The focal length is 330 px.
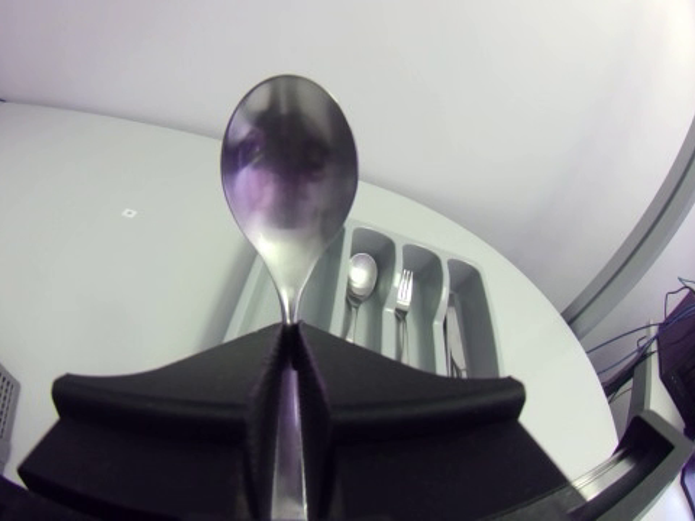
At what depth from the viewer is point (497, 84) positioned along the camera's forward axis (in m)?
0.48

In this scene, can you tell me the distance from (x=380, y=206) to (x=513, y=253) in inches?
15.48

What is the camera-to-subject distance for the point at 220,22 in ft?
1.39

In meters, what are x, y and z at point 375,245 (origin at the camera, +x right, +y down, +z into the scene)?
(0.035, -0.019, 0.411)

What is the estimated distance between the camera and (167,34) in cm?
42.3

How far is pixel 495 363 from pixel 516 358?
0.12 metres

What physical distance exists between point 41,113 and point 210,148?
18.42 inches

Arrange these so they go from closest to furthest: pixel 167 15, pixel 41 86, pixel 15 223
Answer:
pixel 15 223 < pixel 167 15 < pixel 41 86

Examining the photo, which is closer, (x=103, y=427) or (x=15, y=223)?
(x=103, y=427)

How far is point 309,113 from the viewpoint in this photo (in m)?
0.08

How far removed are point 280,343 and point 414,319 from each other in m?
0.33

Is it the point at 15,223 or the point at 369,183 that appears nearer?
the point at 15,223

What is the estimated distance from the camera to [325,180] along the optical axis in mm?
90

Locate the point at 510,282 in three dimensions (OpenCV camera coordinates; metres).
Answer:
(0.297, 0.043, 0.545)

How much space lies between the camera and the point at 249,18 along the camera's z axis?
0.42 meters

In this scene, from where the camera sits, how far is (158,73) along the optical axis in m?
0.47

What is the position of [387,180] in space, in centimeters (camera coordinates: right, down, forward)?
(8.0, -15.5, 62.8)

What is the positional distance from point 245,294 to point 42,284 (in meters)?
0.24

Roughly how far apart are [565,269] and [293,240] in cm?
89.4

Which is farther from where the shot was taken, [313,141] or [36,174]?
[36,174]

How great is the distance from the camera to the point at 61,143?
40.1 cm

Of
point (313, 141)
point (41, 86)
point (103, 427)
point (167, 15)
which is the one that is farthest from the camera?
point (41, 86)

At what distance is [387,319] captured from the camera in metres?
0.35
